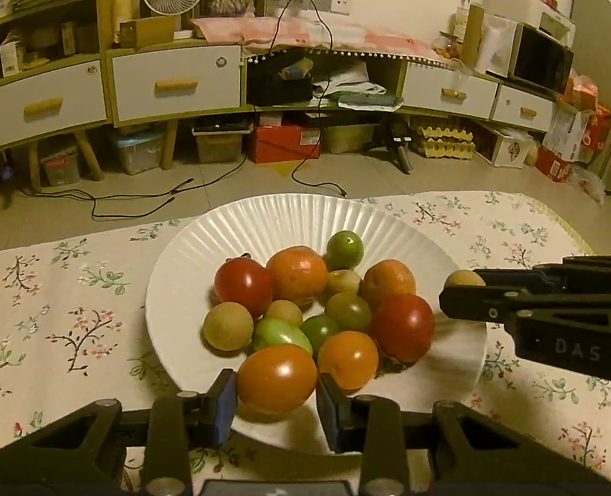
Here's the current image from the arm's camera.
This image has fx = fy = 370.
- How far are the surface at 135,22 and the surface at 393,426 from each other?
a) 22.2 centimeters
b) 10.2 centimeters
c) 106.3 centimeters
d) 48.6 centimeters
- c)
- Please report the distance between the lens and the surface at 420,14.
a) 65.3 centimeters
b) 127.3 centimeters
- b)
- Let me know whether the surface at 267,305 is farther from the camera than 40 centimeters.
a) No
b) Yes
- a)
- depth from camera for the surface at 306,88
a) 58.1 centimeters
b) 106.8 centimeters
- b)
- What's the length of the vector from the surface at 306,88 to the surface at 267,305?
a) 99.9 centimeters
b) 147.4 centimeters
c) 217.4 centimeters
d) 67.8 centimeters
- a)
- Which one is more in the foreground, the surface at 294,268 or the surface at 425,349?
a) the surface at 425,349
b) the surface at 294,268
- a)
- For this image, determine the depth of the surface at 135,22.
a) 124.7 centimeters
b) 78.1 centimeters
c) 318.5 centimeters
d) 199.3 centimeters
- b)
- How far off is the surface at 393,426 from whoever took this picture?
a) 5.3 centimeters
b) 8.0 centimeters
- b)
